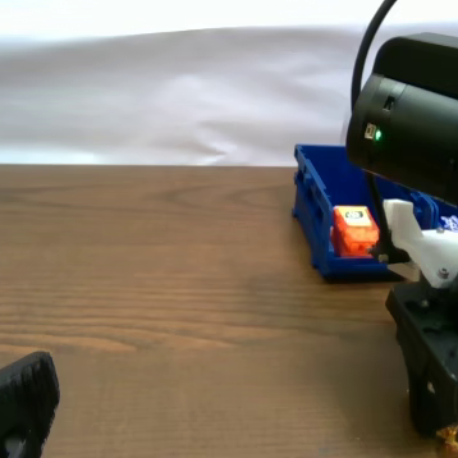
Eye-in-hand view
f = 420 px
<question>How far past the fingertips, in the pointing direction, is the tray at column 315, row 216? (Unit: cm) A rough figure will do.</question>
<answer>Roughly 31 centimetres ahead of the tips.</answer>
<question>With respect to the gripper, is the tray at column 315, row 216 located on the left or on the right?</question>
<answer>For the tray at column 315, row 216, it's right.</answer>
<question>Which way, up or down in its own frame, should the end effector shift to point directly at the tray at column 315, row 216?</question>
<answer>It's down.</answer>
